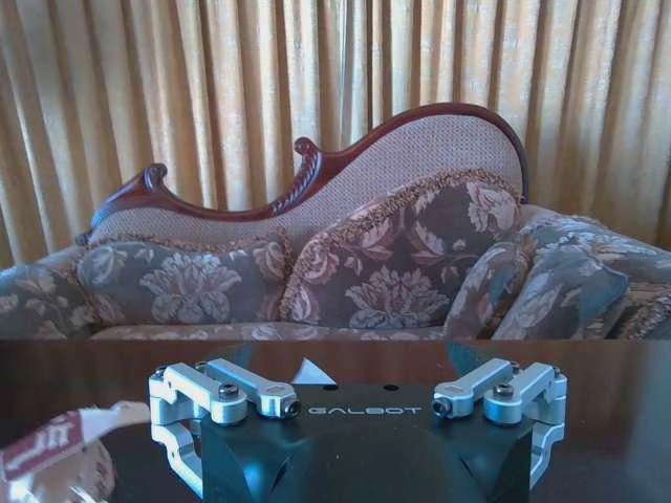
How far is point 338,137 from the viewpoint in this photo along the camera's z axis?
1.980 m

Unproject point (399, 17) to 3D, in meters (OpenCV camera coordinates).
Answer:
(0.311, -1.079, 1.853)

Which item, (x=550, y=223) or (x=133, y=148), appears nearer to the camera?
(x=550, y=223)

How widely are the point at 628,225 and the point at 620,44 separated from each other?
0.862 meters

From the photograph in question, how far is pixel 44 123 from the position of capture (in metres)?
2.002

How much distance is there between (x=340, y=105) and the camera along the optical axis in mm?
1934

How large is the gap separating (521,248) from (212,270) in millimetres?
928

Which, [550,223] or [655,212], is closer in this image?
[550,223]

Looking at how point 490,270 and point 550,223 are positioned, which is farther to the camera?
point 550,223

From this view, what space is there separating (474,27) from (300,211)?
1215 mm

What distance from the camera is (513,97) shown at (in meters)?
1.931

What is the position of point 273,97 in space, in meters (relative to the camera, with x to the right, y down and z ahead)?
(-0.276, -0.740, 1.936)

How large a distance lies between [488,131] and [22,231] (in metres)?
2.304

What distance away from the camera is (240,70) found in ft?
6.240

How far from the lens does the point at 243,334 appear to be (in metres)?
1.210

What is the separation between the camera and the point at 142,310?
51.18 inches

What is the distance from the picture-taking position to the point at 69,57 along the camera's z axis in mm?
1915

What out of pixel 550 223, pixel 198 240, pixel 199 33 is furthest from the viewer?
pixel 199 33

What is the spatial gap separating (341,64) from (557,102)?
3.404 feet

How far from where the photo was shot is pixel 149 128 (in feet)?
6.610

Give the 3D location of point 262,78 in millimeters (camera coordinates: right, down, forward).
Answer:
(-321, -825, 1911)

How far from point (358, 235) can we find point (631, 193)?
1626mm

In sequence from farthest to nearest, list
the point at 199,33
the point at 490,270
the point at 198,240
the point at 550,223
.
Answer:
the point at 199,33 > the point at 198,240 > the point at 550,223 > the point at 490,270
